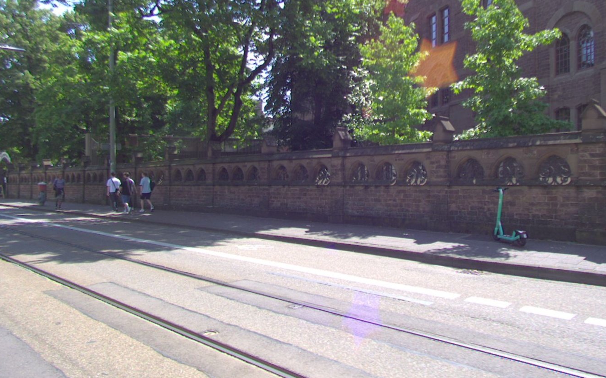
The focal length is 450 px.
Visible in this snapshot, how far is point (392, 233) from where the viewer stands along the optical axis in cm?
1146

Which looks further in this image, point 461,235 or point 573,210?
point 461,235

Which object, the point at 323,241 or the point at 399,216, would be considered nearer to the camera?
the point at 323,241

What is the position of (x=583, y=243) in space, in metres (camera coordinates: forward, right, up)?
(8.53, 5.54, -1.06)

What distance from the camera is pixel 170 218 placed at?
18587mm

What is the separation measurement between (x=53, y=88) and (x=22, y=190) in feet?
27.9

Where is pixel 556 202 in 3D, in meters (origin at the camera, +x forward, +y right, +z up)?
(9.25, 5.41, -0.28)

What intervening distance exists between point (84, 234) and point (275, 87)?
13.3 m

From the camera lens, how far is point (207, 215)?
18565mm

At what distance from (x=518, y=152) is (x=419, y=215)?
2988mm

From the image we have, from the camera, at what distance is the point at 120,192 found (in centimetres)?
2020

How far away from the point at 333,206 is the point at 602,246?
733 cm

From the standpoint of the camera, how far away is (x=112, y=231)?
50.9 feet

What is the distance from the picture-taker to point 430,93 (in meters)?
14.7

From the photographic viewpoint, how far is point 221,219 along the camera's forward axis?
676 inches

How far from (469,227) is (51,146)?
40.1 m

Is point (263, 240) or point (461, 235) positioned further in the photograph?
point (263, 240)

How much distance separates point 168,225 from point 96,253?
18.9 feet

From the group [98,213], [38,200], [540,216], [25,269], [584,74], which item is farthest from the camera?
[38,200]

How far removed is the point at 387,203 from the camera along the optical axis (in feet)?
41.0

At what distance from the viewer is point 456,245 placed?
9.17 m

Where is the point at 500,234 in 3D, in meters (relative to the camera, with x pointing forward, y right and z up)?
(9.42, 4.24, -0.97)

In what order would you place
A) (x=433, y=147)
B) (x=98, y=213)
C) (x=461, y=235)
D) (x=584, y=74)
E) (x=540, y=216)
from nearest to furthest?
(x=540, y=216), (x=461, y=235), (x=433, y=147), (x=584, y=74), (x=98, y=213)
